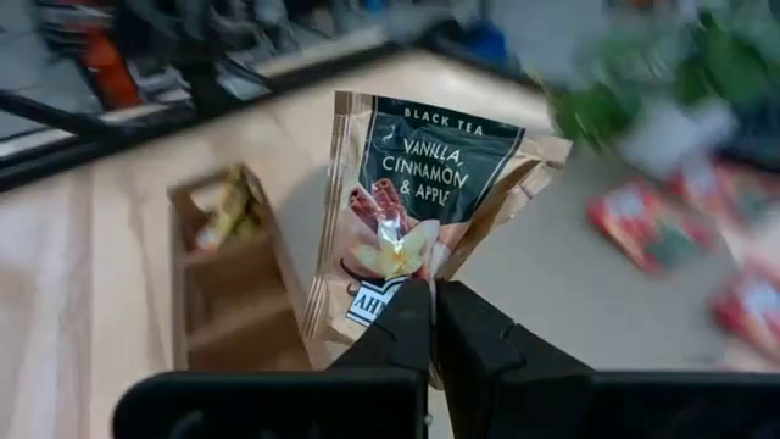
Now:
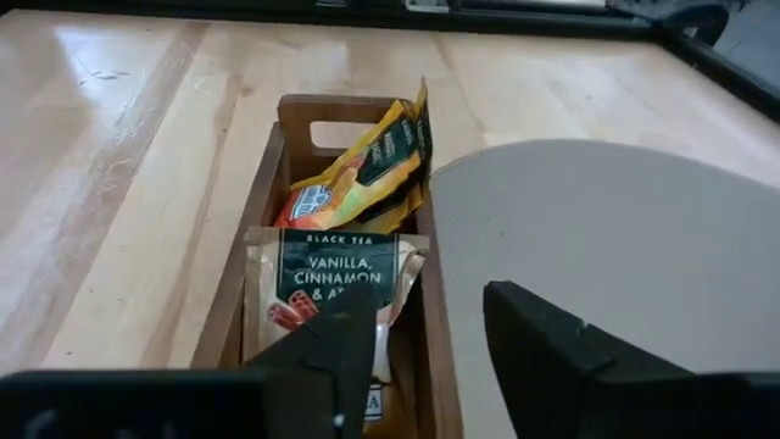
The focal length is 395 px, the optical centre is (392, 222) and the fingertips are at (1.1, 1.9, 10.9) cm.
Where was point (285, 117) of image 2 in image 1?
[174, 196]
